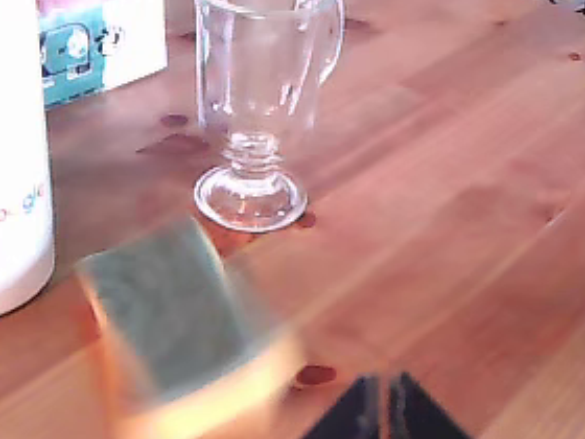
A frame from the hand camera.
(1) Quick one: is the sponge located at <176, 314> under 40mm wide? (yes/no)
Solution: no
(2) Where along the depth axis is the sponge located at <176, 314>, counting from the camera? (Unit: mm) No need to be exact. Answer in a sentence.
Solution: Its depth is about 364mm.
